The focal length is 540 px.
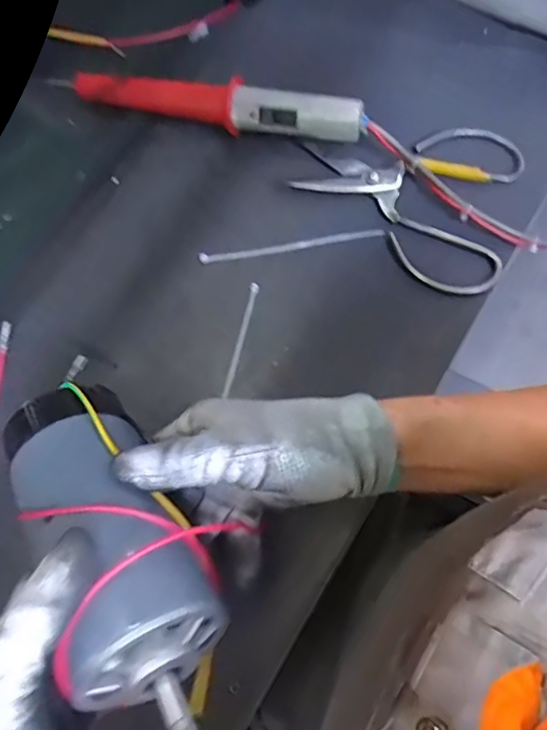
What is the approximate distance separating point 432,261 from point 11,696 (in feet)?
1.23

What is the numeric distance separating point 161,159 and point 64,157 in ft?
0.28

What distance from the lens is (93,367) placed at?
0.41 metres

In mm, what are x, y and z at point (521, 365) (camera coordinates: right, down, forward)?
(584, 1, 1277)

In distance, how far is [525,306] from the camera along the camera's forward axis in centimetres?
121.2

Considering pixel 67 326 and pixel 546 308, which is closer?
pixel 67 326

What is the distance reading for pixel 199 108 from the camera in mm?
449

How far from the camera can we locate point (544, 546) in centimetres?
20.5

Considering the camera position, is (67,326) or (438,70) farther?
(438,70)

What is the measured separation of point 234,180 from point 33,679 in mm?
375

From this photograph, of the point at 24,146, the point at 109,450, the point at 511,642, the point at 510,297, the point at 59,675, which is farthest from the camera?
the point at 510,297

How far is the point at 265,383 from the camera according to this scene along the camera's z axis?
40.2 centimetres

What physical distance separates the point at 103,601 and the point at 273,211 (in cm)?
31.9

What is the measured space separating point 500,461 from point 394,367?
126 mm

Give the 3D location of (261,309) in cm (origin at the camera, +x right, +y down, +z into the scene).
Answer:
(-0.9, -4.3, 42.1)

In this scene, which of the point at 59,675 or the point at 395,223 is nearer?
the point at 59,675

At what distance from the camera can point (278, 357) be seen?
1.350 ft

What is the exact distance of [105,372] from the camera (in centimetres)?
41.4

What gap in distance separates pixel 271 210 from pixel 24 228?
211mm

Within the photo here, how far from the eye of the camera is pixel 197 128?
1.545 feet

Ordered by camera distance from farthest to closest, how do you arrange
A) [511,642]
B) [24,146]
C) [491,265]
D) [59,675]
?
[24,146] → [491,265] → [59,675] → [511,642]

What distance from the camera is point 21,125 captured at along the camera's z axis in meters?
0.49

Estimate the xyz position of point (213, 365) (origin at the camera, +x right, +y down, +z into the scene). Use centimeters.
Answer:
(-4.6, 0.0, 41.3)
